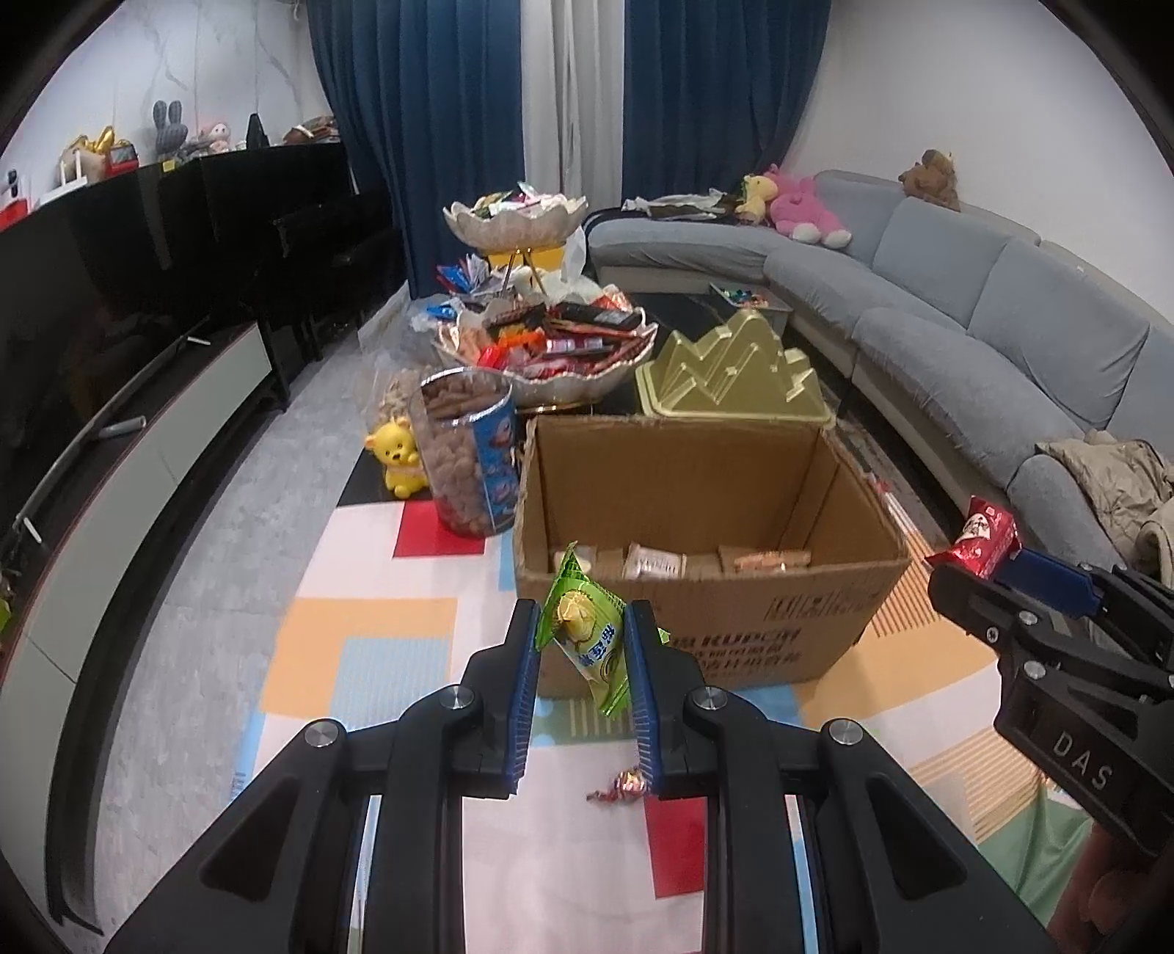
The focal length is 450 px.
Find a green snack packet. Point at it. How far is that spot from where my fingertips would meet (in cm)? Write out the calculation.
Where the fingertips would meet: pixel (581, 616), depth ≈ 13.1 cm
Green snack packet: pixel (585, 637), depth ≈ 10.9 cm
Forward = object depth - fingertip depth = 10.9 - 13.1 = -2.2 cm
Right of the fingertips ≈ 0.1 cm
Down from the fingertips ≈ 0.0 cm
Distance = √(forward² + right² + down²) = √((-2.2)² + 0.1² + 0.0²) = 2.2 cm
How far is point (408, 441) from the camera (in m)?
0.462
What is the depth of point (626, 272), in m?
1.739
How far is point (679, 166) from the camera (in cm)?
204.3
